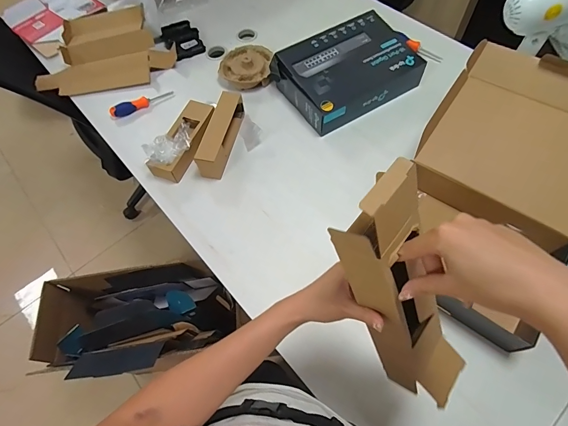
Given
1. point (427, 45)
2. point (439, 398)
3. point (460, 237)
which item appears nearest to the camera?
point (460, 237)

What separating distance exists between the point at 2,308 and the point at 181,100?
138.8 cm

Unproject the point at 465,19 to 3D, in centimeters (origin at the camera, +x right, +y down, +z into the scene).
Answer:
(97.1, -103.1, 179.4)

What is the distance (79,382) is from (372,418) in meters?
1.551

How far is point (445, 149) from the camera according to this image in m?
0.745

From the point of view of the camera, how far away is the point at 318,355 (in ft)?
2.103

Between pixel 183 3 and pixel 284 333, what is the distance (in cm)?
127.9

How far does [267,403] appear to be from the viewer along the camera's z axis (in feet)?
1.394

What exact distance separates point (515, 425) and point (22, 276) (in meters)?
1.984

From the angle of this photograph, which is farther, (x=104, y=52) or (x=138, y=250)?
(x=138, y=250)

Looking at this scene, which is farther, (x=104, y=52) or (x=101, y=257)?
(x=101, y=257)

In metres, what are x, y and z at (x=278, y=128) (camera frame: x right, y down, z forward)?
(-0.015, -0.228, 0.904)

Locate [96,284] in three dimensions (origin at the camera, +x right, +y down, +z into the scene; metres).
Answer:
(-0.563, 0.214, 1.006)

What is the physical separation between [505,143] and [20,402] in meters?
2.055

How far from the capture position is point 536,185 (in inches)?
26.69

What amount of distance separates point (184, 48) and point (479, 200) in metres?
0.963

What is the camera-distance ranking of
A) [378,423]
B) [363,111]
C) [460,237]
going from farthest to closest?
[363,111] > [378,423] > [460,237]

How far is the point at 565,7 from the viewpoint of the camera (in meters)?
0.834

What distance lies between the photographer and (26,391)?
149.1 centimetres

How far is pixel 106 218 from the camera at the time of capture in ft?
5.711

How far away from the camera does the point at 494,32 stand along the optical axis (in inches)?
68.73

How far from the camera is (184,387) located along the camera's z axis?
1.162 feet
